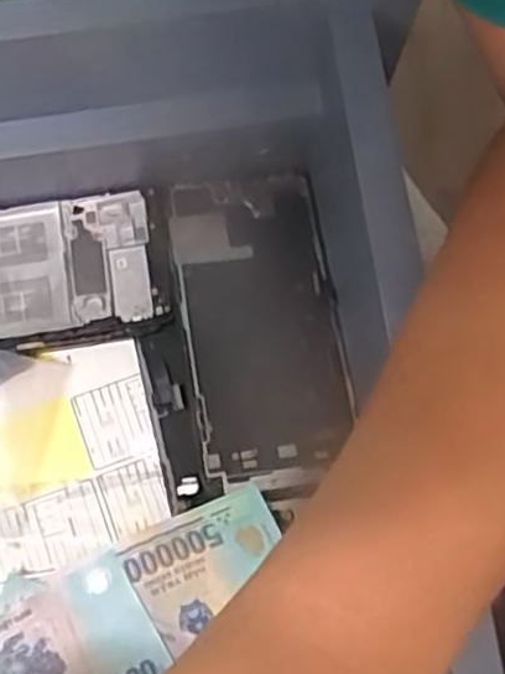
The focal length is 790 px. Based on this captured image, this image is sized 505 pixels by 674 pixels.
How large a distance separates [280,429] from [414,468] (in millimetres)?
143

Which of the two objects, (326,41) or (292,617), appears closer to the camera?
(292,617)

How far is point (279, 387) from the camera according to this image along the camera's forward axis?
36.6 centimetres

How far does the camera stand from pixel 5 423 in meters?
0.37

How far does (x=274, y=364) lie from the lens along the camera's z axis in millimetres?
370

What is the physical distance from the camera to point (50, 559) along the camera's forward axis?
360 millimetres

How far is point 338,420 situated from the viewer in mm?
363

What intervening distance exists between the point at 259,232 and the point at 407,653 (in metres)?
0.24

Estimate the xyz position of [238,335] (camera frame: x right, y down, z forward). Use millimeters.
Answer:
(-7, -1, 372)

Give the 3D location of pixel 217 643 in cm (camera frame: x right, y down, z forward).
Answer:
(-0.9, 7.6, 19.4)

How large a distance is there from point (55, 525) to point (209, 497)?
0.08m

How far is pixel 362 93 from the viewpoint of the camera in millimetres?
307

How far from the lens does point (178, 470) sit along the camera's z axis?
1.171ft

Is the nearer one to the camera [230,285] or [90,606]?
[90,606]

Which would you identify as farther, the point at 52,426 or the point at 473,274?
the point at 52,426

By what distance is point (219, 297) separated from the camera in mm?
377

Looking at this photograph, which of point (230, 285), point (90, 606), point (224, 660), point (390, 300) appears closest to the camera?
point (224, 660)

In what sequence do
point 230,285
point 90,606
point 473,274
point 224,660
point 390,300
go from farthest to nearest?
1. point 230,285
2. point 90,606
3. point 390,300
4. point 473,274
5. point 224,660

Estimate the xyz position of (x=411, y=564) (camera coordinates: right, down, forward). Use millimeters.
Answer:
(40, 58, 201)

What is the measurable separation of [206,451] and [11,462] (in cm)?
9.4

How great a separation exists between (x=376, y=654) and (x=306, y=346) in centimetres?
19.7

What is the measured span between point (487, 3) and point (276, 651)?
212mm

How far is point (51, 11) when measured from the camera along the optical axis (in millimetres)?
390
